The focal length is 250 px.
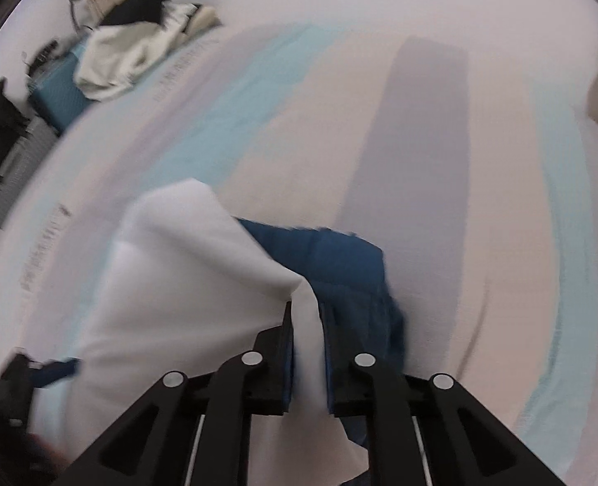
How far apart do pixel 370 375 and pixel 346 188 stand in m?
0.246

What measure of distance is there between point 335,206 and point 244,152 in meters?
0.149

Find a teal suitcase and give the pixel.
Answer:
(57,90)

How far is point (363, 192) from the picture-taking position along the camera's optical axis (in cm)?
28.2

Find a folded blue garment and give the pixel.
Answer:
[346,266]

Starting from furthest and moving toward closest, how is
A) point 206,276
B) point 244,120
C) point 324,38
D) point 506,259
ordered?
point 324,38 > point 244,120 > point 506,259 > point 206,276

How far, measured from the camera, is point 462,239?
0.794 ft

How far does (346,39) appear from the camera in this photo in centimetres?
46.1

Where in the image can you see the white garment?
(204,276)

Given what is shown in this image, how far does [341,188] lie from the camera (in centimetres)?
28.7

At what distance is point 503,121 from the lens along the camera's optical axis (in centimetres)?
31.8

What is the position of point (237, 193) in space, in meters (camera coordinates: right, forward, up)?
(-0.074, 0.295, 0.059)

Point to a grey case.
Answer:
[15,176]

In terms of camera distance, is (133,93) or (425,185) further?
(133,93)

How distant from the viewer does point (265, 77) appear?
41.9 centimetres

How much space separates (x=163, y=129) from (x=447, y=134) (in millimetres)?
498

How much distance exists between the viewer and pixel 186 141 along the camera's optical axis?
0.366 metres

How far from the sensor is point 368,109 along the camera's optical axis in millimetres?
348

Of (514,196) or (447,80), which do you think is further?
(447,80)

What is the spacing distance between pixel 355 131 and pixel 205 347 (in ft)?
1.056

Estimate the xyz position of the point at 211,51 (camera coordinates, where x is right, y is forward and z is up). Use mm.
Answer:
(-245, 517, 520)
